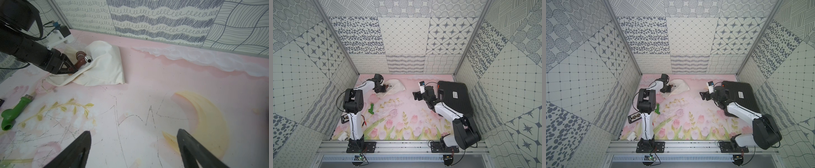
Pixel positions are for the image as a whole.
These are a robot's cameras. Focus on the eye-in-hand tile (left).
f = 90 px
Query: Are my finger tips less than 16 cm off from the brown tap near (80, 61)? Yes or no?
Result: no
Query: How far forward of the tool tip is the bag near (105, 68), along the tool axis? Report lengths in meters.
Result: About 0.224 m, forward only.
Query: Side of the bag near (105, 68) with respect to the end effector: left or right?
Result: Left!
